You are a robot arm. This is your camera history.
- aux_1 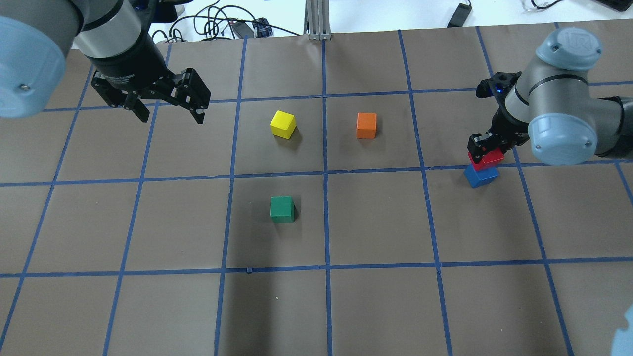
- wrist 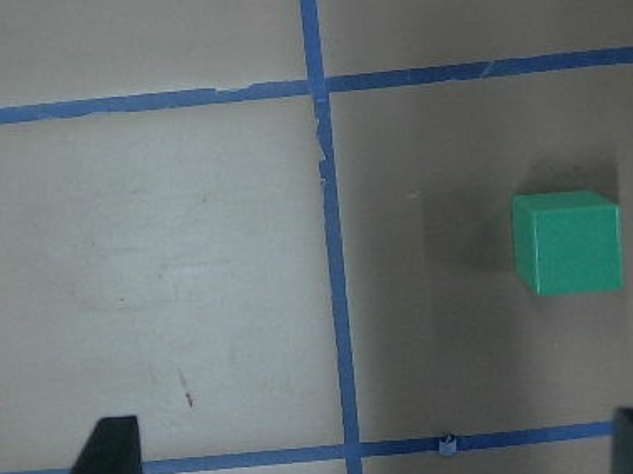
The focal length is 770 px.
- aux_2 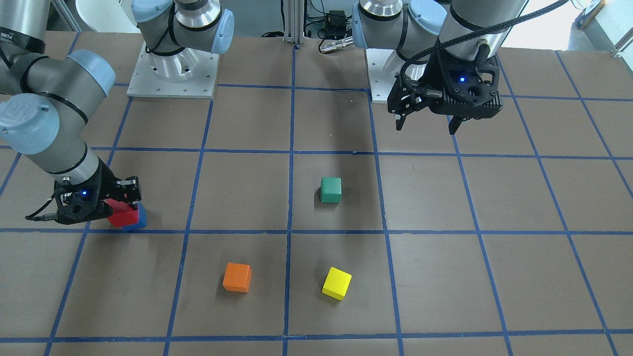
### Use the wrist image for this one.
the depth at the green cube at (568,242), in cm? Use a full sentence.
The depth of the green cube at (568,242) is 43.3 centimetres.

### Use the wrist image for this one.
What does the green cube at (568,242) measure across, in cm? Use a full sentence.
Side to side, the width of the green cube at (568,242) is about 6.1 centimetres.

